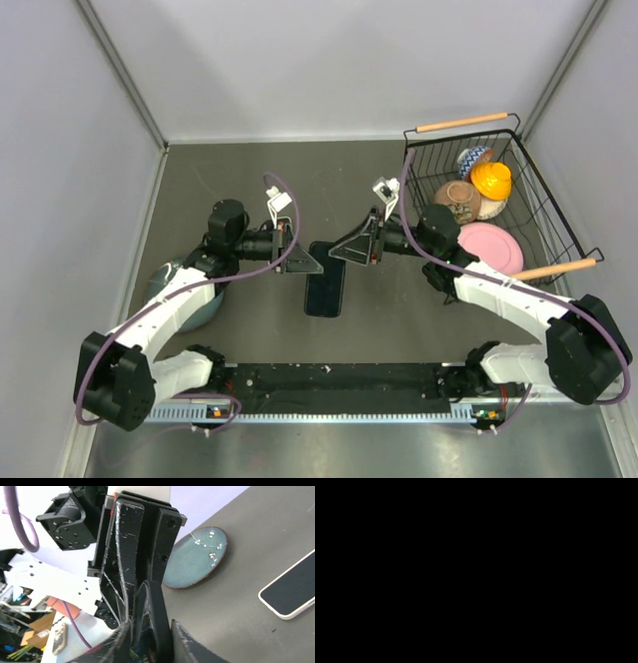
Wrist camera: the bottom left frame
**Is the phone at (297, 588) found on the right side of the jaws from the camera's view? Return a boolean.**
true

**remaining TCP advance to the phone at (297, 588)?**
14.9 cm

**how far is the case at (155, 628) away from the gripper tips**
1.1 cm

